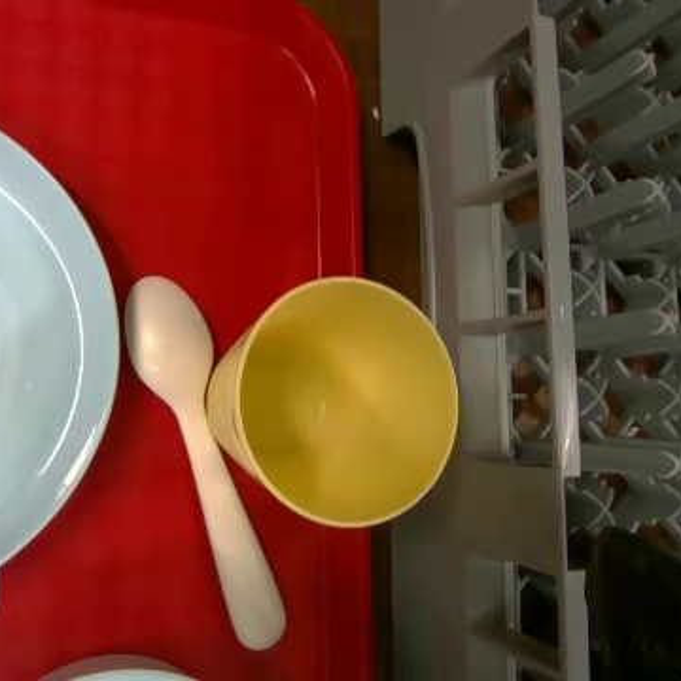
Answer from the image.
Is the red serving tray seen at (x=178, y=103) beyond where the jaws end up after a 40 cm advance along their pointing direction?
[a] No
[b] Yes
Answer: [a] No
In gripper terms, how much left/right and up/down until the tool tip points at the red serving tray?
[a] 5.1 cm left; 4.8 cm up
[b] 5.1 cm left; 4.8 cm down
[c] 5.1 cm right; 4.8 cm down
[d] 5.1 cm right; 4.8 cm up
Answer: [a] 5.1 cm left; 4.8 cm up
